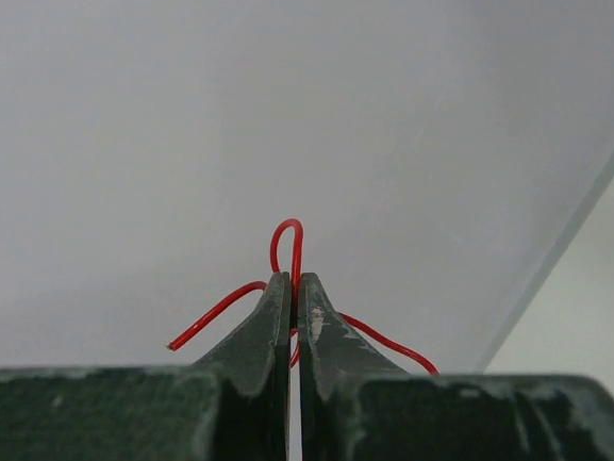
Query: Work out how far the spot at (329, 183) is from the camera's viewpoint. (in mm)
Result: around 478 mm
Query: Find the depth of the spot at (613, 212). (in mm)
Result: around 525 mm
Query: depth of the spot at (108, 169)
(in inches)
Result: around 16.1 in
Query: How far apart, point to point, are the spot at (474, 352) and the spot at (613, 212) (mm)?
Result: around 235 mm
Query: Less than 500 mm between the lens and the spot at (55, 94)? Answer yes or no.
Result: yes
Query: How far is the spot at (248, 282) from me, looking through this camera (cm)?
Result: around 48.2 cm
